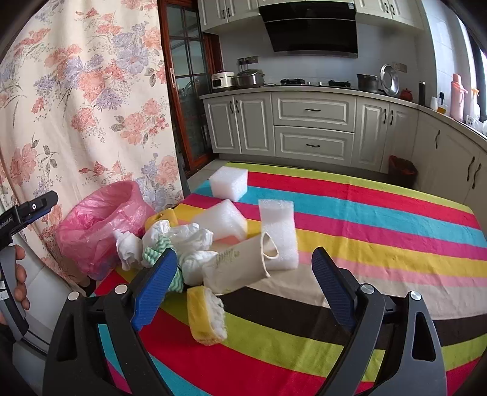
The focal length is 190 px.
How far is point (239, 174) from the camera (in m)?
0.398
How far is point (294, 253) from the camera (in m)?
0.243
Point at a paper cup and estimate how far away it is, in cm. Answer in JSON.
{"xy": [237, 268], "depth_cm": 19.6}
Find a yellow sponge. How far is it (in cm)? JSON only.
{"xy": [205, 317], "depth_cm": 16.2}
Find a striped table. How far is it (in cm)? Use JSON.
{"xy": [365, 219], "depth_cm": 30.0}
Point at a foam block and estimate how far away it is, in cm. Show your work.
Pixel: (228, 180)
Edge pixels: (208, 180), (247, 186)
Size in pixels = √((247 - 208)² + (186 - 180)²) = 39 px
Physical size ≈ 8.6 cm
Depth = focal length × physical size / size in pixels = 190 × 8.6 / 39 = 41.9 cm
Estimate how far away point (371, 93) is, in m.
1.035
